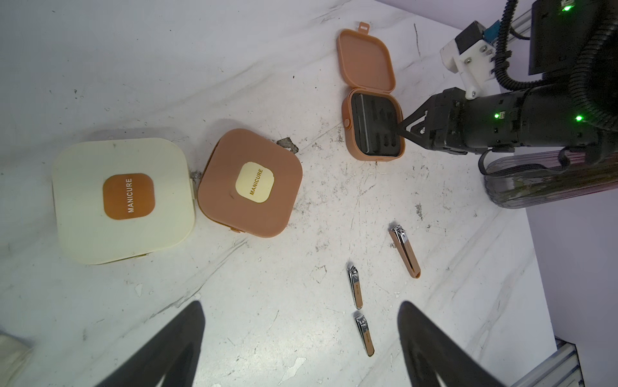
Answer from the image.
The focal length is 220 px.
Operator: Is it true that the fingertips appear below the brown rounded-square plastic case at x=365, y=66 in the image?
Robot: yes
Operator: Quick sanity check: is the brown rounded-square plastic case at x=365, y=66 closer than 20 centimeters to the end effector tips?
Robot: no
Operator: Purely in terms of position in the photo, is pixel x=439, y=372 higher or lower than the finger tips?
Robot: lower
